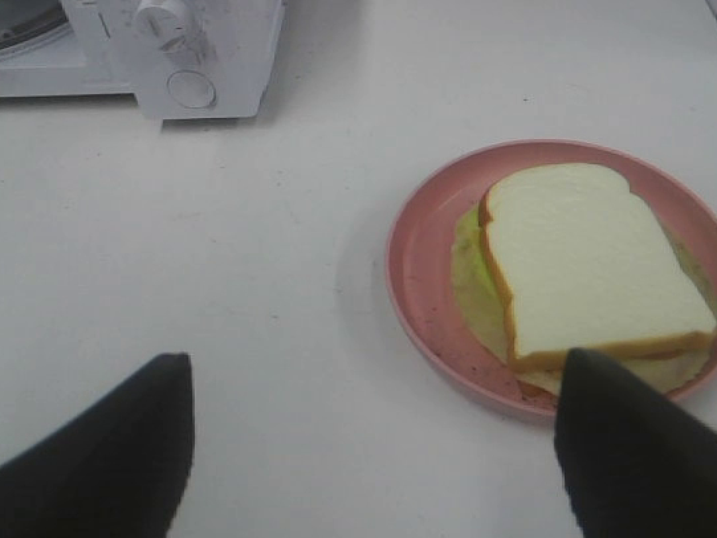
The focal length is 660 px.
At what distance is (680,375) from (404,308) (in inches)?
6.23

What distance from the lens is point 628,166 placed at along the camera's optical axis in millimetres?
442

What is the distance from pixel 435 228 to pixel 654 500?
1.212ft

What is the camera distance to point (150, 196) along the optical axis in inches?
19.97

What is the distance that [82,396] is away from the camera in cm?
41.1

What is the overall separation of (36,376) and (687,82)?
53.0cm

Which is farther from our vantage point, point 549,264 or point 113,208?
point 113,208

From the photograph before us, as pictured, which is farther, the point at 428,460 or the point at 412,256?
the point at 412,256

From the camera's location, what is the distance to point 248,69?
1.618 feet

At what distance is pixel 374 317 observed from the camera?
16.78 inches

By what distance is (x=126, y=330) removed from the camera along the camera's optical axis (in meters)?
0.437

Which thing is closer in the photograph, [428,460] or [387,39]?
[428,460]

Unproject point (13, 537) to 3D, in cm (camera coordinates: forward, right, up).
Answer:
(6.7, -3.3, -2.6)

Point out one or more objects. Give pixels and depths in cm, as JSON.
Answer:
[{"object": "round pink plate", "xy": [416, 255], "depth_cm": 44.2}, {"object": "sandwich", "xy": [589, 265], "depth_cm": 37.2}]

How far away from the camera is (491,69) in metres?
0.564

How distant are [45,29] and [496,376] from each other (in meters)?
0.447

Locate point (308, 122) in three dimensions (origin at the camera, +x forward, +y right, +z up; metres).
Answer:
(0.543, -0.042, 0.121)

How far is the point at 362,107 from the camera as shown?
549 millimetres
